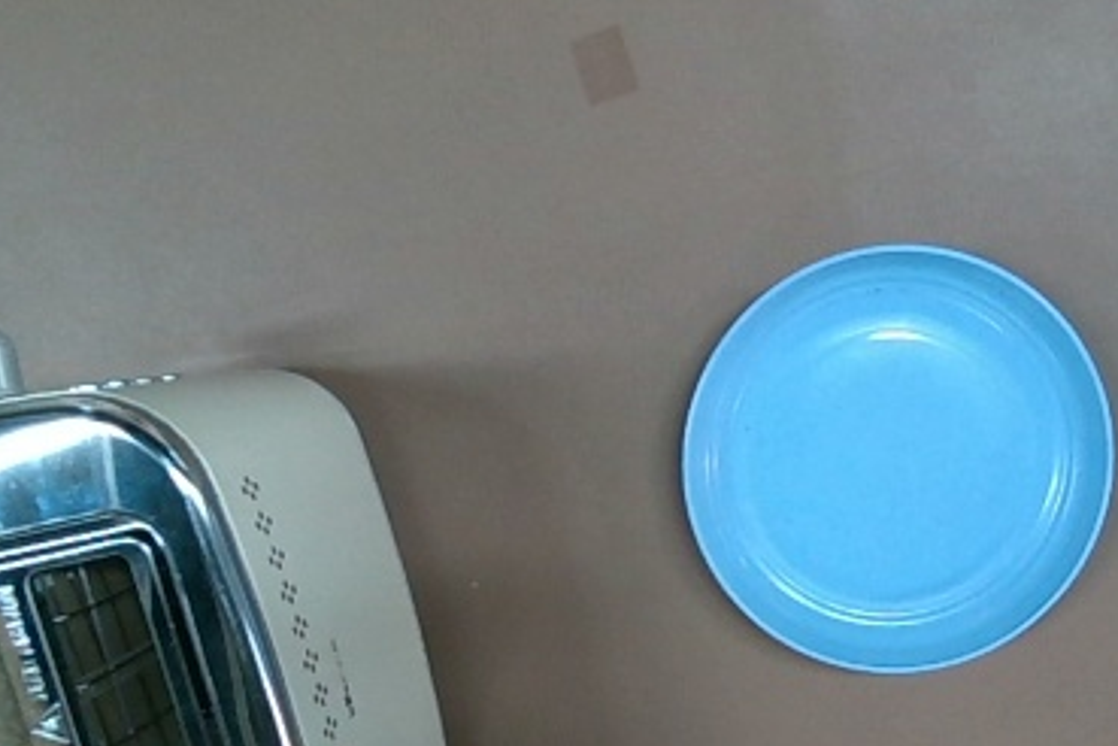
**Question:** For someone standing behind the camera and looking the same way, is the toaster to their left or right?
**Answer:** left

**Question:** If you cut the photo in half but wanted to keep the toaster, which half would you keep, right or left?
**Answer:** left

**Question:** If I push the blue plate at [898, 423] from its right side, will it move away from the centre or toward the centre of the photo?
**Answer:** toward the centre

